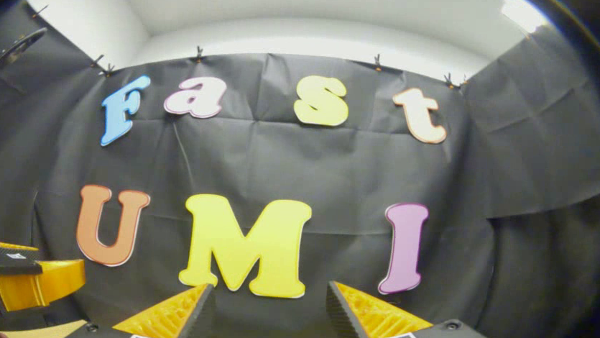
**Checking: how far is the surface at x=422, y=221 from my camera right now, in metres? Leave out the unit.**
0.670

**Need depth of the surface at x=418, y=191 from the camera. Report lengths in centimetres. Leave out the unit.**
73.0

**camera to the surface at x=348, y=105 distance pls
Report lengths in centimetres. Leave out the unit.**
92.0

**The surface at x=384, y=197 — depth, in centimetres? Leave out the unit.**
71.1

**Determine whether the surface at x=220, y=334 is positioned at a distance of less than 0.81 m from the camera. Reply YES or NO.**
YES.

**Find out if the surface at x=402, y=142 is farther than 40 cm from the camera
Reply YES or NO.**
YES.

